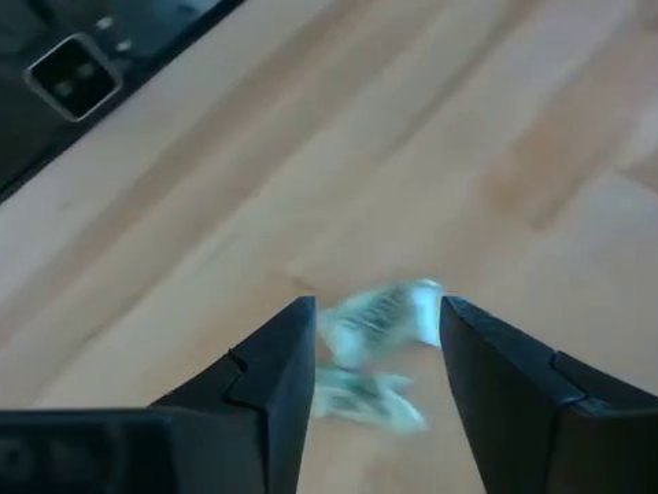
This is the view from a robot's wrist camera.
Which is the more faraway one, the point at [294, 415] or the sachets @ [381, 319]?
[1] the point at [294, 415]
[2] the sachets @ [381, 319]
Answer: 2
The point at [446, 324] or the point at [100, 419]: which one is farther away from the camera?
[1] the point at [446, 324]
[2] the point at [100, 419]
Answer: 1
Given the point at [487, 45] and the point at [185, 83], return the one farther from the camera.
[1] the point at [487, 45]
[2] the point at [185, 83]
Answer: 2
is the point at [177, 185] closer than 50 centimeters to the camera
[1] No
[2] Yes
Answer: 2
Camera-to-point at [166, 428] range?
[1] 2.3 centimeters
[2] 1.4 centimeters
[3] 3.6 centimeters
[4] 0.9 centimeters
Answer: 3
